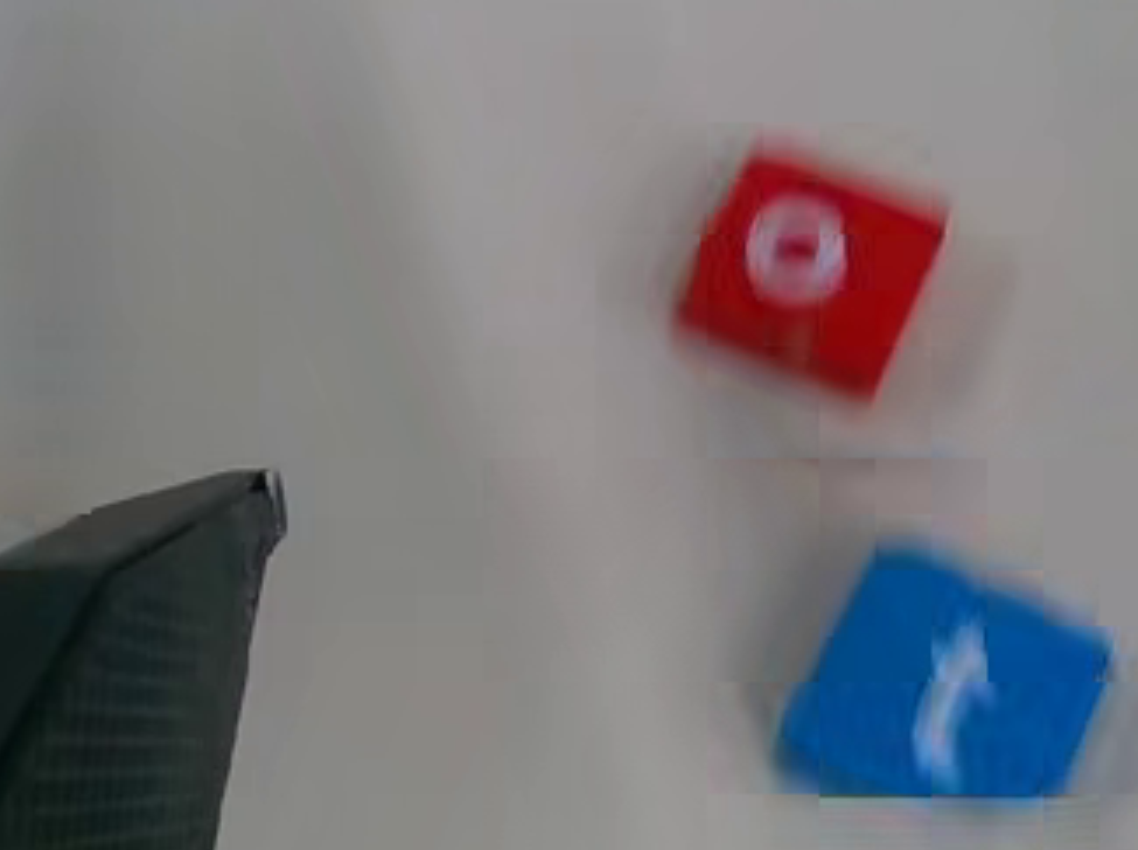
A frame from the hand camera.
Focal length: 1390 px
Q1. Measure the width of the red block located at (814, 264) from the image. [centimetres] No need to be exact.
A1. 3 cm

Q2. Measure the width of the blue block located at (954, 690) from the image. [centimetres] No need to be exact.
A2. 3 cm

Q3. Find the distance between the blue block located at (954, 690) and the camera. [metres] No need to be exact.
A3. 0.17 m

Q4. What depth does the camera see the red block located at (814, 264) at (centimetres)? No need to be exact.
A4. 21 cm

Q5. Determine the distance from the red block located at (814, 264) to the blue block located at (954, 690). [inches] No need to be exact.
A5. 3 in

